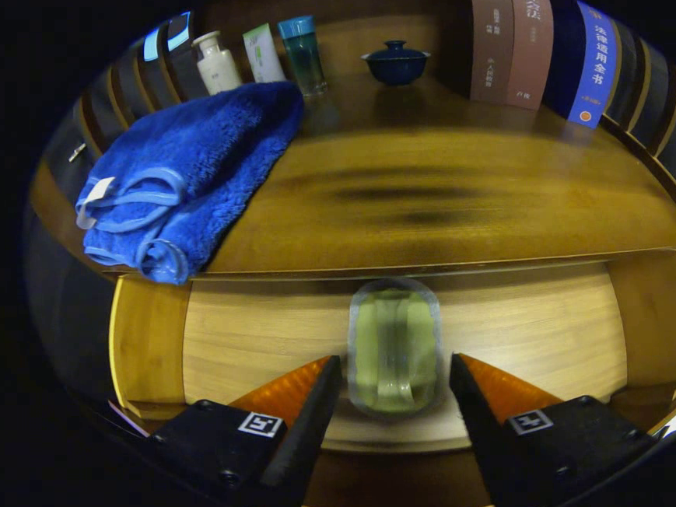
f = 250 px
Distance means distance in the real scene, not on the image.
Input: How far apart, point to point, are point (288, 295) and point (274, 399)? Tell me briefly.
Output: Straight line: 14.5 centimetres.
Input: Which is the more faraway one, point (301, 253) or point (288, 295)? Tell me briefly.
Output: Point (288, 295) is farther.
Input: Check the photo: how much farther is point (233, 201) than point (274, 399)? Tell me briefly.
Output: It's 3.8 centimetres farther away.
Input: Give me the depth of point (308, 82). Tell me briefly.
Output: 22.0 centimetres or so.
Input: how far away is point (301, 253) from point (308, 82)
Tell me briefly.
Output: I get 23.7 centimetres.
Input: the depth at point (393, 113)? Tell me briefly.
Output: Approximately 18.0 centimetres.
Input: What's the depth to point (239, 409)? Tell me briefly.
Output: Its depth is about 7.5 centimetres.
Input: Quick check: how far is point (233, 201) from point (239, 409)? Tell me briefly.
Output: They're about 11.6 centimetres apart.
